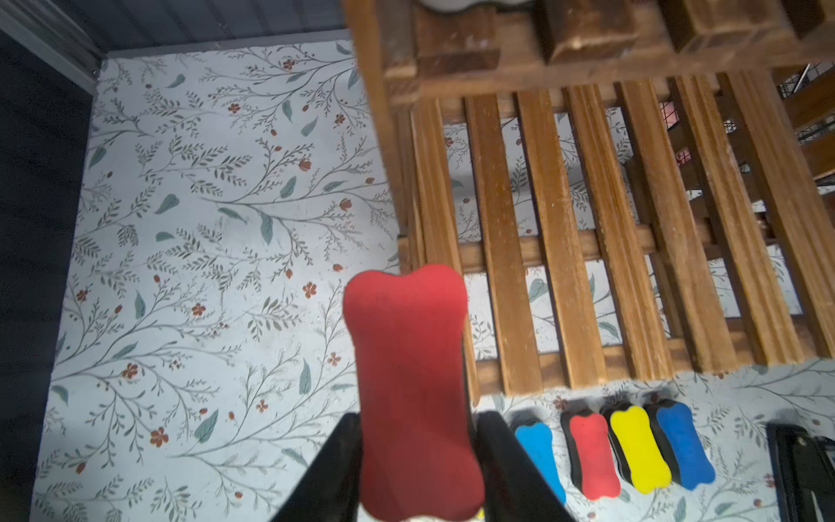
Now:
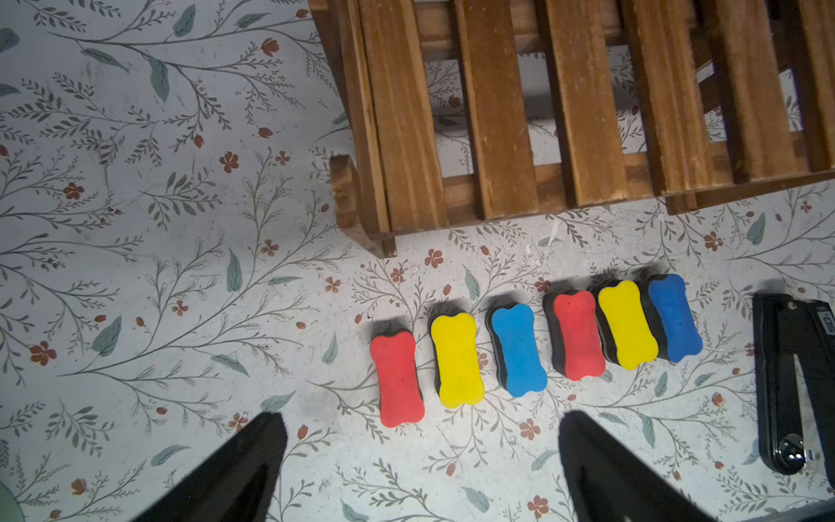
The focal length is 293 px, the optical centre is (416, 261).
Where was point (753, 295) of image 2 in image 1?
[766, 424]
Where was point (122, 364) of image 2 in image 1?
[214, 451]
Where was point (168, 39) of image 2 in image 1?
[275, 200]
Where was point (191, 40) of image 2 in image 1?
[291, 201]
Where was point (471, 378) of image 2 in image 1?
hidden
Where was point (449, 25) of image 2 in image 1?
[481, 261]
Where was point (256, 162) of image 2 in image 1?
[329, 290]
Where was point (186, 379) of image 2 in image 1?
[260, 468]
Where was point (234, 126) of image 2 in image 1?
[315, 263]
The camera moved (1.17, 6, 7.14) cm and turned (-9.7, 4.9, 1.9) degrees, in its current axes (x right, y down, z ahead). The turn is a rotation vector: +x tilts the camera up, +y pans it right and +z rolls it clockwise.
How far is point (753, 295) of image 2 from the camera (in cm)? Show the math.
Match in image 1: (766, 424)
Lens distortion: small, but non-square pixels can throw off triangulation
Depth by eye: about 28.3 cm
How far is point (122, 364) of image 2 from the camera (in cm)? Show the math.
Match in image 1: (214, 451)
Lens distortion: small, but non-square pixels can throw off triangulation
Depth by eye: about 24.0 cm
